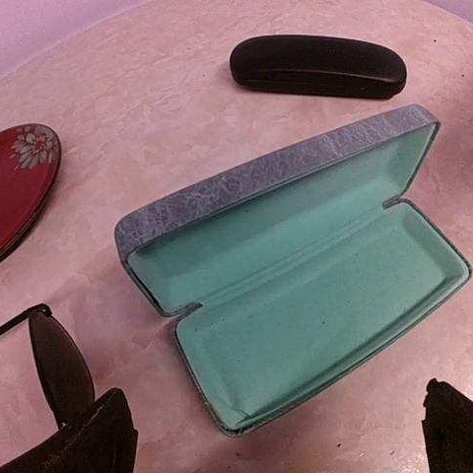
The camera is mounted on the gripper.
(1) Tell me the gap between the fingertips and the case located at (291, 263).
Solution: Approximately 10.1 centimeters
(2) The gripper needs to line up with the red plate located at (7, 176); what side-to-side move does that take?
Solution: Left 23.2 centimeters
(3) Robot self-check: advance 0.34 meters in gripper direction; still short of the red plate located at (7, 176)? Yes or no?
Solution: No
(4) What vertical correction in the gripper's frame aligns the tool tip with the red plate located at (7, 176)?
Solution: Up 2.9 centimeters
